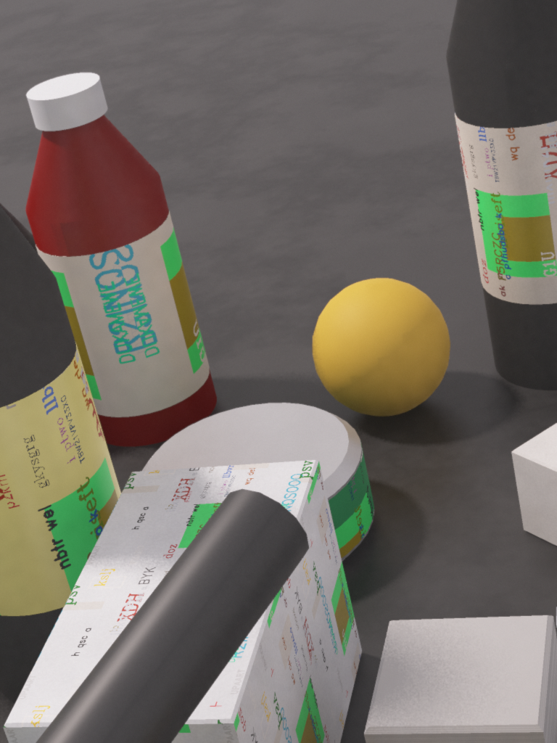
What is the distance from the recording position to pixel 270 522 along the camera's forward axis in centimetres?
33.4

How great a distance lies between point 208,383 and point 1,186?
0.379 meters

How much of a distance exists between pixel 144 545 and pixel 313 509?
0.172 ft

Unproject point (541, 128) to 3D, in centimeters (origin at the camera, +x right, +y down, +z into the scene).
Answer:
(9.9, -9.1, 58.3)

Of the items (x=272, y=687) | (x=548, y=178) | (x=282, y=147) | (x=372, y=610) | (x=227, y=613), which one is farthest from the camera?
(x=282, y=147)

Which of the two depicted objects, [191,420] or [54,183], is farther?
[191,420]

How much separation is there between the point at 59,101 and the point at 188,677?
347 mm

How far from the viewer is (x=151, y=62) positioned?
118.5 centimetres

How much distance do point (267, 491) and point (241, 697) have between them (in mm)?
93

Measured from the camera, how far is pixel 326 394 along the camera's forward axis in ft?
2.210

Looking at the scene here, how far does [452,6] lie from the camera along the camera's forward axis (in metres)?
1.153

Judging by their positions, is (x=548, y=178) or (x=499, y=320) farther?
(x=499, y=320)

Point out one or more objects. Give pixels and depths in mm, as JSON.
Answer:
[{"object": "ball", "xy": [381, 347], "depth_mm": 612}]

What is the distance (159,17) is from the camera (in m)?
1.302

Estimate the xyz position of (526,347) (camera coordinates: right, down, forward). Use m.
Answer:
(0.101, -0.010, 0.633)

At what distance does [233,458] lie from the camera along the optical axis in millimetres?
572

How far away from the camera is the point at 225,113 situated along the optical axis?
3.414 feet

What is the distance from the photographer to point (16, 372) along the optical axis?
0.466 meters
